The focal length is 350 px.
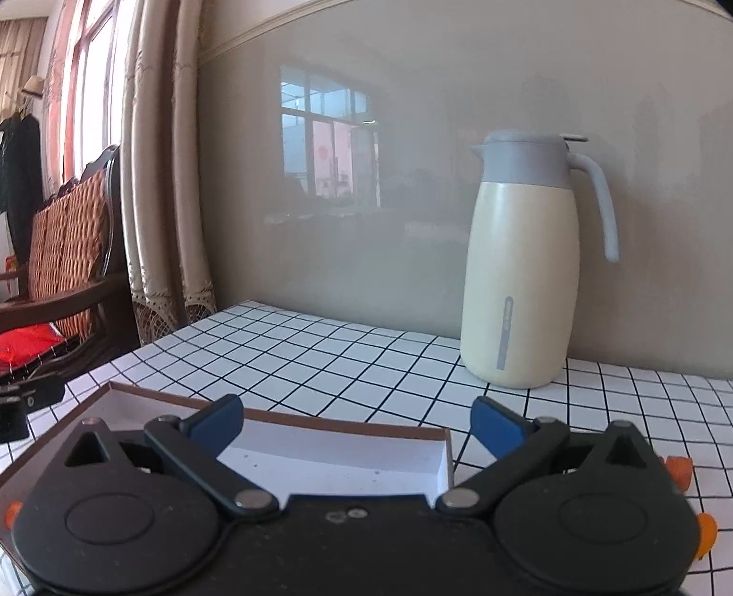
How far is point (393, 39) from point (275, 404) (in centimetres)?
52.3

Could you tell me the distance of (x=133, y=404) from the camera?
285mm

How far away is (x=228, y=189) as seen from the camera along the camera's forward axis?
651 millimetres

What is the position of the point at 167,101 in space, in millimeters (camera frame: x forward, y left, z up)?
(550, 398, 405)

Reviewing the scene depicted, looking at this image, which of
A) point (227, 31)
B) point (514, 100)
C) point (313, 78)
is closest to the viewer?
point (514, 100)

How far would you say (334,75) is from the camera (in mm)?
485

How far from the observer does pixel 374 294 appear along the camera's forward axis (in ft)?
1.818

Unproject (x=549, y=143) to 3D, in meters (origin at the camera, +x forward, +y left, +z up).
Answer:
(0.292, -0.180, 0.155)

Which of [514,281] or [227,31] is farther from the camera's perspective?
[227,31]

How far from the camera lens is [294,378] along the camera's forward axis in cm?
40.1

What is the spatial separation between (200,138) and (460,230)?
59.0 cm

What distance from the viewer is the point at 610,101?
0.315m

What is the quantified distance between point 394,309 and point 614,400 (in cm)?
34.5

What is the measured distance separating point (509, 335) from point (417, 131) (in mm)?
305

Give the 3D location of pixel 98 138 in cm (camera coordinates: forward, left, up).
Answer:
(110.8, 118.3, 73.6)

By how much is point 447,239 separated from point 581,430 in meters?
0.302

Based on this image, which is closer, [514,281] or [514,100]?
[514,281]

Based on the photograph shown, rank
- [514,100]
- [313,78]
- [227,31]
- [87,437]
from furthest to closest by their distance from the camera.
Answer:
[227,31], [313,78], [514,100], [87,437]

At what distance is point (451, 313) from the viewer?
1.640 feet

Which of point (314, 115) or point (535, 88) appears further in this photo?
point (314, 115)

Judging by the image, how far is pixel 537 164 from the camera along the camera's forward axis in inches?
11.78

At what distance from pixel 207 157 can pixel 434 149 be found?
49.1cm

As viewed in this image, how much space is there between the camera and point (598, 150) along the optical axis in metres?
0.345
